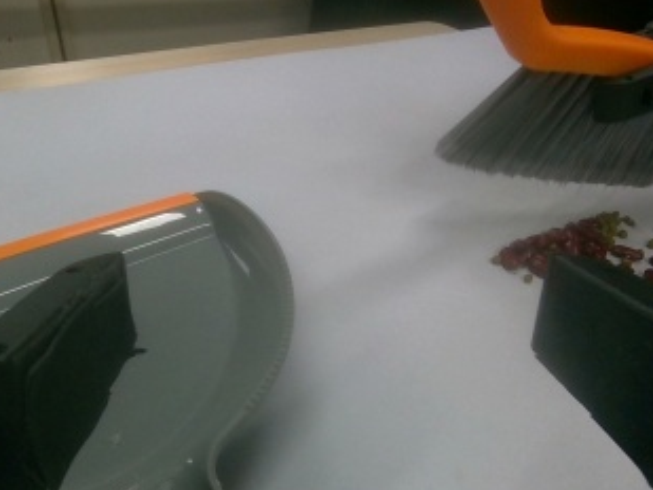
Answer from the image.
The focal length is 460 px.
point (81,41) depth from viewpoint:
126 cm
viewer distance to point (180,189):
25 cm
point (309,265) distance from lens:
23 cm
